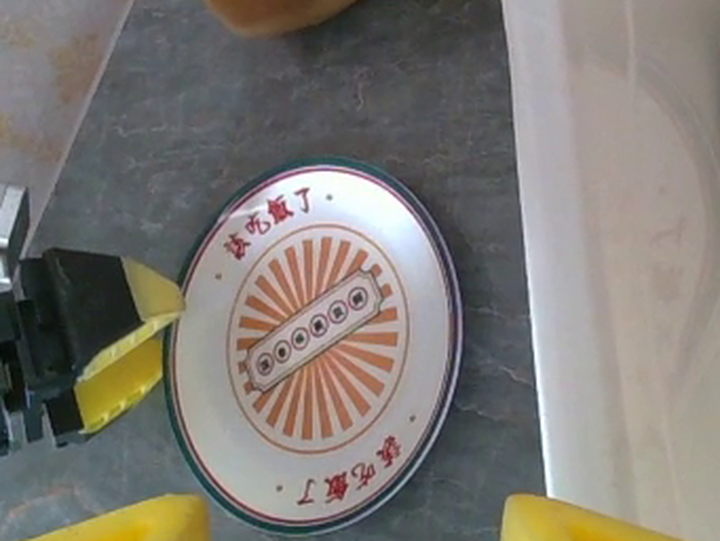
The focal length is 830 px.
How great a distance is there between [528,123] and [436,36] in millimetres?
254

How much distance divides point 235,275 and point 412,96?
133 millimetres

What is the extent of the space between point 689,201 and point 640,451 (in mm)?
105

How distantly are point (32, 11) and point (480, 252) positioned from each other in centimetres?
40.5

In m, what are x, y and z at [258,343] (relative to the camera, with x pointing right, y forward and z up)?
(-0.052, 0.428, -0.037)

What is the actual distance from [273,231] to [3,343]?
0.149 meters

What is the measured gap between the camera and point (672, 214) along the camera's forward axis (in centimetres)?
22.0

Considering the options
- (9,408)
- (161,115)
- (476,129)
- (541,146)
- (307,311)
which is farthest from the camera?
(161,115)

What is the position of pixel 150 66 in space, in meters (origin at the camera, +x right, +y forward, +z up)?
(-0.137, 0.533, 0.134)

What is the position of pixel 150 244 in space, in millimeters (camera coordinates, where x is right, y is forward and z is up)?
(-127, 500, 16)

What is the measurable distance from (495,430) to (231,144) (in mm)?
229

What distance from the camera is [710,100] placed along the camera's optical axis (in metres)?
0.271

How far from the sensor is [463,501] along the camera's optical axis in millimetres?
355

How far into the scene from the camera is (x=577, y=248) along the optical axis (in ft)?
0.525

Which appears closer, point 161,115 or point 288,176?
point 288,176

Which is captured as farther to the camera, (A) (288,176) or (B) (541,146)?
(A) (288,176)

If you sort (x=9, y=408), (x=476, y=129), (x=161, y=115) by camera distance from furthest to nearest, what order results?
(x=161, y=115)
(x=476, y=129)
(x=9, y=408)

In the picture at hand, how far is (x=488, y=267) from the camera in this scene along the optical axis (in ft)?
1.208

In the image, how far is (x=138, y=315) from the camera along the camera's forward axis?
362 mm

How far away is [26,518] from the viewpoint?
0.521m

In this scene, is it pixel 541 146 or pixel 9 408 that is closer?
pixel 541 146

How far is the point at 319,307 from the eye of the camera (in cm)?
41.1

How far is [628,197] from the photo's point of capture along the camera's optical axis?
0.608ft
